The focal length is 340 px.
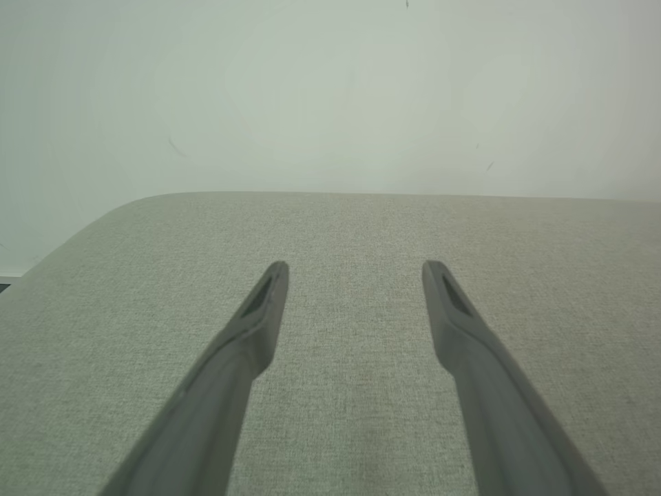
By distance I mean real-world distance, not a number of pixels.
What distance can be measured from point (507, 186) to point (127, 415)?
69.0 cm

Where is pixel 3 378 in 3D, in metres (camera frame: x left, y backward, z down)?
(0.221, -0.221, 0.088)

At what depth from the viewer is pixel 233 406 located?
0.07 meters

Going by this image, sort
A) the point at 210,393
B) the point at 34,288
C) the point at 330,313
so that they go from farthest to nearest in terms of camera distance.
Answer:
the point at 34,288, the point at 330,313, the point at 210,393

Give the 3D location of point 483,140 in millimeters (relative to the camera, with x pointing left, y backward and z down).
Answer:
(-285, -607, -202)

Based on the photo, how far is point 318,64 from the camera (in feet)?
1.86

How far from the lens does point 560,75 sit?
54.9 cm

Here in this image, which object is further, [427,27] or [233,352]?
[427,27]

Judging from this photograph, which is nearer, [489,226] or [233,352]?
[233,352]

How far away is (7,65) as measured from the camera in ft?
1.92

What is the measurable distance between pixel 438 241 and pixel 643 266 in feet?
0.66

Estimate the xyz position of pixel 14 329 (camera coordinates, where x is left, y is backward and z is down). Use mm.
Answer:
(252, -265, 65)

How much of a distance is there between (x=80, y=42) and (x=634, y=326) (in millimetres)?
837

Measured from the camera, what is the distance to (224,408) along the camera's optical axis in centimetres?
6.6

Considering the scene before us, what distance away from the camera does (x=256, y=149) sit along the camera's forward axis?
635 mm

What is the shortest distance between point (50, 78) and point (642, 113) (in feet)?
3.50

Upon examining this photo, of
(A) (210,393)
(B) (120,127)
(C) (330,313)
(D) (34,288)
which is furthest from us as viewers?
(B) (120,127)

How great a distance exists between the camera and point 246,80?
0.58 m

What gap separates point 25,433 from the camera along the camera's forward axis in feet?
0.61

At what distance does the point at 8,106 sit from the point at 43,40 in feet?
0.48

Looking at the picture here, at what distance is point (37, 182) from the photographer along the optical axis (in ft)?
2.24

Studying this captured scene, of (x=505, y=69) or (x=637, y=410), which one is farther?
(x=505, y=69)

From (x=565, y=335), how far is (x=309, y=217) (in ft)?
0.92
